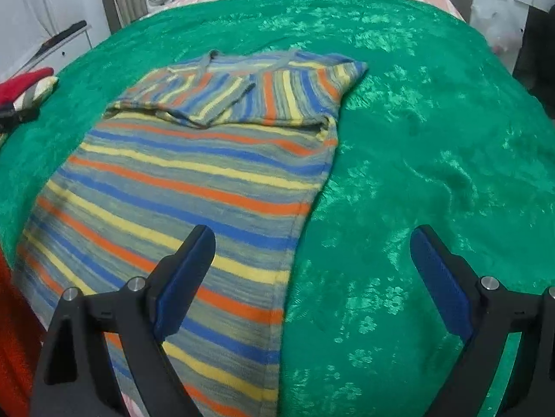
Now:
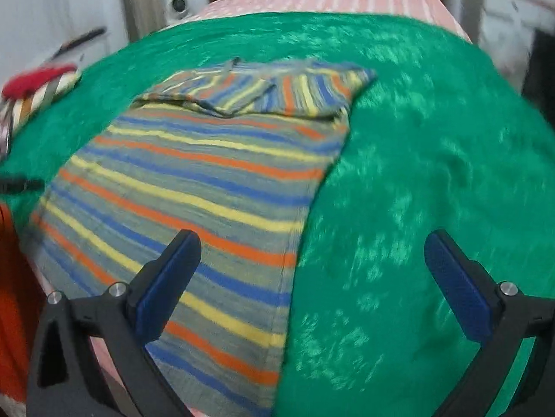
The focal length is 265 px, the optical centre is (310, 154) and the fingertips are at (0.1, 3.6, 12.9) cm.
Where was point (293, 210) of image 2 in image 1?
[277, 255]
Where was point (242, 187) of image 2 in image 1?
[219, 225]
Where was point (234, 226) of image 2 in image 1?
[214, 274]
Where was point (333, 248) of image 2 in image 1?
[323, 297]
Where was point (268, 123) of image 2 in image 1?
[246, 135]
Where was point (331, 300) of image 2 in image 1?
[322, 355]
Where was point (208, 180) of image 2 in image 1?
[181, 216]
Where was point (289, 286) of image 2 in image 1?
[277, 343]
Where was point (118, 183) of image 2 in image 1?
[93, 216]
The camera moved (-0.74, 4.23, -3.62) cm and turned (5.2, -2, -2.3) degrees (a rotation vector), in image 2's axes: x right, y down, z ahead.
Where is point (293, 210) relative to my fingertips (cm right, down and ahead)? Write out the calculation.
Match in image 1: (277, 255)
Lens distortion: small
Without the rotation = (277, 255) rotated by (-5.2, 2, 2.3) degrees = (281, 282)
Shift in y = 282 - 210 = 72 px
Pixels from centre = 282 - 154 = 128 px
Depth = (focal length * move down - pixels from centre * move ahead) / shift = (265 * 4.23 - 128 * (-3.62)) / 72 = (1120.95 - (-463.36)) / 72 = 1584.31 / 72 = 22.0 cm
Right of the camera = (x - centre x) * depth / focal length = (293 - 310) * 22.0 / 265 = -1.4 cm
Down from the camera = (y - centre y) * depth / focal length = (210 - 154) * 22.0 / 265 = 4.6 cm
Offset = (right, down, depth) - fingertips = (-1.4, 4.6, 22.0) - (0.1, 3.6, 12.9) = (-1.5, 1.0, 9.1) cm
If I closed now, would that point be between the fingertips? no
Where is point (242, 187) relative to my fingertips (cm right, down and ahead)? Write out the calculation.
Match in image 1: (219, 225)
Lens distortion: small
Without the rotation = (219, 225) rotated by (-5.2, 2, 2.3) degrees = (224, 247)
Shift in y = 247 - 187 = 60 px
Pixels from centre = 247 - 154 = 93 px
Depth = (focal length * move down - pixels from centre * move ahead) / shift = (265 * 4.23 - 93 * (-3.62)) / 60 = (1120.95 - (-336.66)) / 60 = 1457.61 / 60 = 24.3 cm
Right of the camera ≈ -6.4 cm
Down from the camera ≈ 3.1 cm
Offset = (right, down, depth) - fingertips = (-6.4, 3.1, 24.3) - (0.1, 3.6, 12.9) = (-6.5, -0.5, 11.4) cm
If I closed now, would that point be between the fingertips? no
